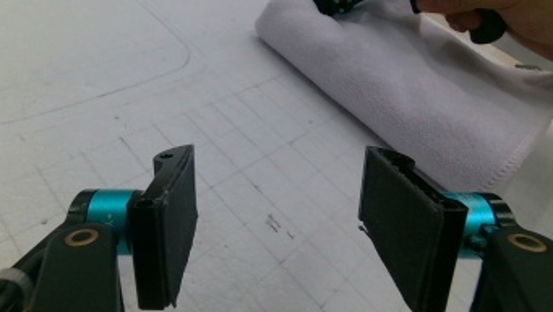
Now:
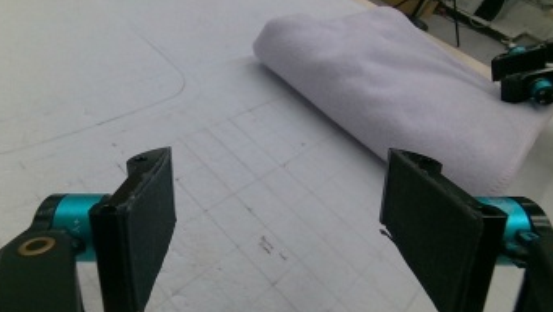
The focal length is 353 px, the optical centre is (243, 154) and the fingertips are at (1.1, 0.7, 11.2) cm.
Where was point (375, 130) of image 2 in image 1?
[375, 116]
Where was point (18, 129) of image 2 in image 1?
[16, 99]
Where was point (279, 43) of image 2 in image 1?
[281, 21]
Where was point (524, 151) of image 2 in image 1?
[529, 141]
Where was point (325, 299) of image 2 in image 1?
[333, 279]
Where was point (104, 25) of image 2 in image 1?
out of view
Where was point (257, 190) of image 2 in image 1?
[263, 168]
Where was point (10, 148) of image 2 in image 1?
[8, 119]
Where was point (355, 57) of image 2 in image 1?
[359, 37]
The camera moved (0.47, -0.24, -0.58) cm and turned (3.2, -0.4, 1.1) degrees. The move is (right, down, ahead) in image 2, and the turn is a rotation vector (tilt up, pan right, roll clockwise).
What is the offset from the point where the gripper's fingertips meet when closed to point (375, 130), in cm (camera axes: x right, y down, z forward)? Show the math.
In image 1: (375, 116)
Lens distortion: small
With the camera's turn undone = (375, 116) rotated by (-3.2, 0.4, -1.1) degrees = (377, 133)
Parallax in y = 133 - 130 = 3 px, too small to triangulate
Depth ≈ 22.0 cm
Right of the camera = (x - centre x) × depth / focal length = (375 - 243) × 22.0 / 353 = 8.2 cm
Down from the camera = (y - centre y) × depth / focal length = (130 - 154) × 22.0 / 353 = -1.5 cm
From the fingertips = (right, down, depth) - fingertips = (8.2, -1.5, 22.0) - (1.1, 0.7, 11.2) = (7.1, -2.2, 10.8) cm
Between the fingers? no
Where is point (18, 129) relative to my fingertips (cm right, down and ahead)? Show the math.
In image 1: (16, 99)
Lens distortion: small
With the camera's turn undone = (16, 99) rotated by (-3.2, 0.4, -1.1) degrees = (20, 124)
Parallax in y = 124 - 129 = -5 px, too small to triangulate
Depth ≈ 17.8 cm
Right of the camera ≈ -11.5 cm
Down from the camera ≈ -1.3 cm
From the fingertips = (right, down, depth) - fingertips = (-11.5, -1.3, 17.8) - (1.1, 0.7, 11.2) = (-12.6, -2.0, 6.6) cm
Between the fingers? no
